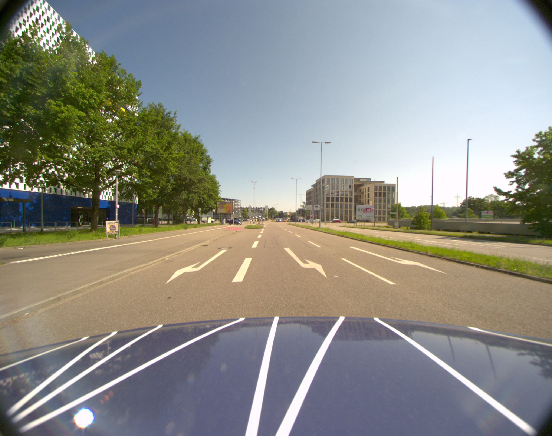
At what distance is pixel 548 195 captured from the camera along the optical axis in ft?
57.2

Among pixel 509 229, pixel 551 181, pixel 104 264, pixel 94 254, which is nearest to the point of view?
pixel 104 264

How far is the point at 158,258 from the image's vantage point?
8158mm

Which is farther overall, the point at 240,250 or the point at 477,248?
the point at 477,248

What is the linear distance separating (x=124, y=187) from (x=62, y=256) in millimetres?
21448

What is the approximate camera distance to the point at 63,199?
89.5ft

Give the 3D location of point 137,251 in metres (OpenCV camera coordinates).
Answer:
(-6.87, 1.52, 9.57)

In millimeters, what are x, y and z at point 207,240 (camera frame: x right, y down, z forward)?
(-5292, 1569, 14805)

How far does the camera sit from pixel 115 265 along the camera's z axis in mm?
6828

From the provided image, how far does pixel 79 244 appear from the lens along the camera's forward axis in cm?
1064

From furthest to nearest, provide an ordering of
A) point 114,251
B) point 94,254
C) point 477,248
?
1. point 477,248
2. point 114,251
3. point 94,254

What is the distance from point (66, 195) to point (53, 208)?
8.52 ft

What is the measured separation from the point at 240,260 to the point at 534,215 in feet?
90.7

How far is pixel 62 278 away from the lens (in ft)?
17.4

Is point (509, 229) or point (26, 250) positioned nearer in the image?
point (26, 250)

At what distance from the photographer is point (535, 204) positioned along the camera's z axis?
1791 centimetres

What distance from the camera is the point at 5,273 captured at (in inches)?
215

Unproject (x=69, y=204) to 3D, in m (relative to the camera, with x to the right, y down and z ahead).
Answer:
(-30.12, -2.29, 28.08)

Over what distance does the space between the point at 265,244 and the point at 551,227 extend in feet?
83.0

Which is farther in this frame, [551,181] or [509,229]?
[509,229]

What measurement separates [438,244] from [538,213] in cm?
1360

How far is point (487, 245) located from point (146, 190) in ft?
101

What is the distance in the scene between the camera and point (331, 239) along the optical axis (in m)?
15.3
